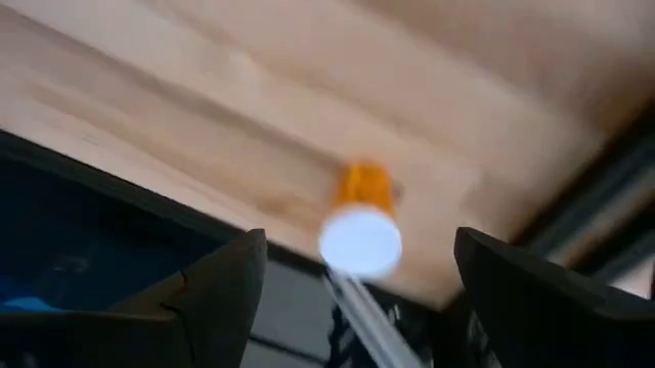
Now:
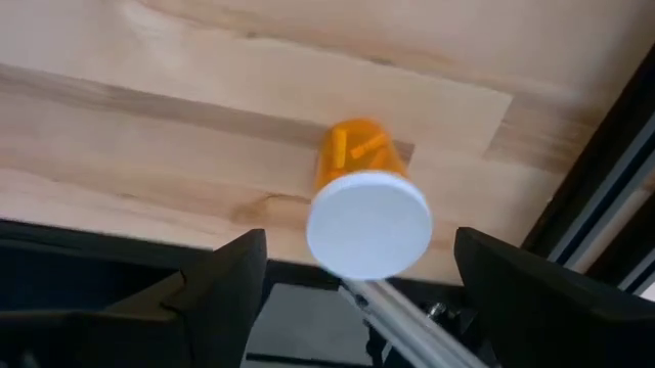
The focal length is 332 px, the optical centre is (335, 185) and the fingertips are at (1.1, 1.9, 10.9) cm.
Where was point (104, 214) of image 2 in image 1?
[166, 181]
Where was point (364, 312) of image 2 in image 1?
[338, 300]
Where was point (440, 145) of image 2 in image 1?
[426, 194]
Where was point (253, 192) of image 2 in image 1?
[280, 193]
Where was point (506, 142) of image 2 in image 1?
[474, 204]
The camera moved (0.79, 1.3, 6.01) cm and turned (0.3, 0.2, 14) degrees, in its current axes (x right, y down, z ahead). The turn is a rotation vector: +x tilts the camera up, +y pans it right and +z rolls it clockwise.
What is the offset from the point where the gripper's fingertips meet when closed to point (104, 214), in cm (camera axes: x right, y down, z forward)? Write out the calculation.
In image 1: (166, 181)
Lens distortion: small
With the camera's turn undone = (166, 181) rotated by (-0.3, -0.2, -14) degrees = (169, 224)
Parallax in x = 169 - 104 = 65 px
Pixels from centre = 169 - 335 = -166 px
Depth = (focal length · move right - pixels from centre · move ahead) / parallax = (332 · 0.79 - (-166) · 6.01) / 65 = (262.28 - (-997.66)) / 65 = 1259.94 / 65 = 19.4 cm
Right of the camera = (x - centre x) · depth / focal length = (104 - 335) · 19.4 / 332 = -13.5 cm
Down from the camera = (y - centre y) · depth / focal length = (214 - 185) · 19.4 / 332 = 1.7 cm
From the fingertips = (right, down, depth) - fingertips = (-13.5, 1.7, 19.4) - (1.1, 1.9, 10.9) = (-14.6, -0.2, 8.5) cm
Between the fingers? no
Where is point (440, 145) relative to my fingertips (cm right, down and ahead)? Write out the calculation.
In image 1: (426, 194)
Lens distortion: small
With the camera's turn undone = (426, 194) rotated by (-0.3, -0.2, -14) degrees = (424, 174)
Parallax in y = 174 - 145 = 29 px
Pixels from centre = 174 - 185 = -11 px
Depth = (focal length · move down - pixels from centre · move ahead) / parallax = (332 · 1.3 - (-11) · 6.01) / 29 = (431.6 - (-66.11)) / 29 = 497.71 / 29 = 17.2 cm
Right of the camera = (x - centre x) · depth / focal length = (440 - 335) · 17.2 / 332 = 5.4 cm
Down from the camera = (y - centre y) · depth / focal length = (145 - 185) · 17.2 / 332 = -2.1 cm
From the fingertips = (right, down, depth) - fingertips = (5.4, -2.1, 17.2) - (1.1, 1.9, 10.9) = (4.3, -4.0, 6.3) cm
Between the fingers? no
